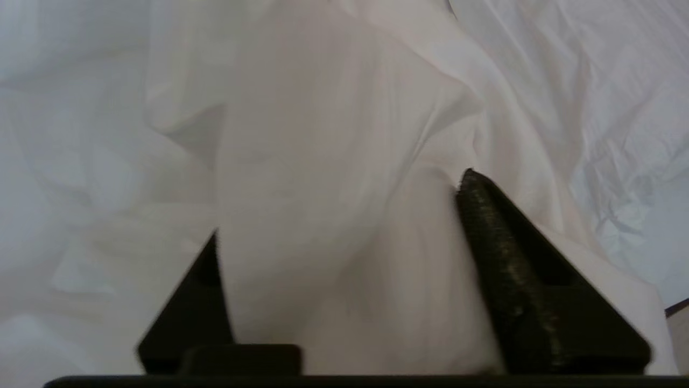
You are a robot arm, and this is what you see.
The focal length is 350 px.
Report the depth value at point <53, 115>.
It's about 313 mm away.
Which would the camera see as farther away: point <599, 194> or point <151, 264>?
The more distant is point <599, 194>.
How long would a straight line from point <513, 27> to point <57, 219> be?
Roughly 483 mm in a straight line.
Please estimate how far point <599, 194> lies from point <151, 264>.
Around 427 mm, point to point.
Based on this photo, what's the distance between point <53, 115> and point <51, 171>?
Straight line: 51 mm.
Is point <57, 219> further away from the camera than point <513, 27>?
nope
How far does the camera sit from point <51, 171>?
Its depth is about 308 mm.
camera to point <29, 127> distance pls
It's about 314 mm away.
